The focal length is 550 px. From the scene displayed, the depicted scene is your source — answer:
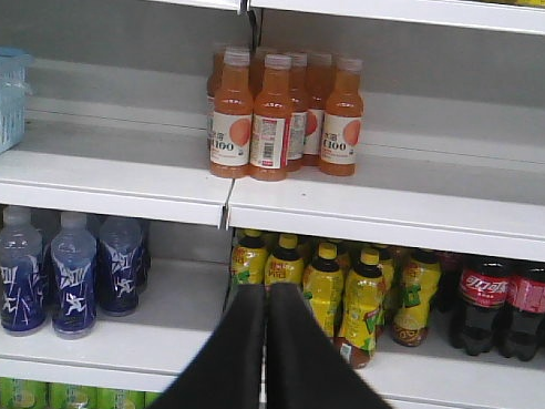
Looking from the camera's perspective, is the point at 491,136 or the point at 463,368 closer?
the point at 463,368

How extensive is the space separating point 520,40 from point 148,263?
843 millimetres

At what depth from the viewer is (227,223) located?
78.5 cm

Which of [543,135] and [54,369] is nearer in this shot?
[54,369]

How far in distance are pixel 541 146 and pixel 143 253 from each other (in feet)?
2.64

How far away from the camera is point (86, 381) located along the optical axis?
2.919ft

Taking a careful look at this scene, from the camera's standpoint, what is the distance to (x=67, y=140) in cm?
98.1

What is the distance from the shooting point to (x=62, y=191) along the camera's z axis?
776 mm

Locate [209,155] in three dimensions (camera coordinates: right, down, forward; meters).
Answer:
(-0.114, -0.088, 0.983)

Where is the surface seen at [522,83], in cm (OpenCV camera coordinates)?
(47.5, -23.1, 104.9)

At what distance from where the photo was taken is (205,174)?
88.9 cm

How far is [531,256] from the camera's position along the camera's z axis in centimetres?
78.5

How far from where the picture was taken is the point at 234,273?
968 mm

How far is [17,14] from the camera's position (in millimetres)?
1032

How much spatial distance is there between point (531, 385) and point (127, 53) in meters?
0.94

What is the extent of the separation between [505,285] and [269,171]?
0.46m

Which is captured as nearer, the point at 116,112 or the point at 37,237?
the point at 37,237

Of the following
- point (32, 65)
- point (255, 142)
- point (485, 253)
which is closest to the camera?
point (485, 253)

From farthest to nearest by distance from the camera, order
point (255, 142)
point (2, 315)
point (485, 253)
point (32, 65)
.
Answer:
point (32, 65) > point (2, 315) > point (255, 142) > point (485, 253)

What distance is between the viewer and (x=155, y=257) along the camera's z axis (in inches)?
48.18

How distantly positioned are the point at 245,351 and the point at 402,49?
3.386 feet

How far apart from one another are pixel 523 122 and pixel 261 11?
550 mm

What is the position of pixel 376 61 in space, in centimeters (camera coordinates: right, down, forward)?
(19.9, -27.5, 104.9)
